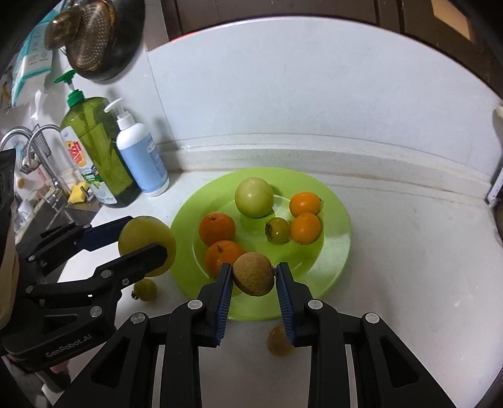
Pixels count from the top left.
**check: width of the pale green round fruit at (254,197) < 10 cm? Reply YES or NO.**
YES.

**check: width of the small olive-green tomato < 5 cm? Reply YES or NO.**
YES.

**Need depth of the brown fruit at (253,277) from the camera. Roughly is fine. Reply in plain English.**
The brown fruit at (253,277) sits about 11 cm away.

**Distance, the white-and-light-blue pump bottle at (143,160) to the brown fruit at (253,277)? Roughly is fine. Reply in plain English.**
About 27 cm.

**Need to know the nearer one: the white tabletop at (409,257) or the dark green soap bottle at (94,150). Reply in plain English.**
The white tabletop is nearer the lens.

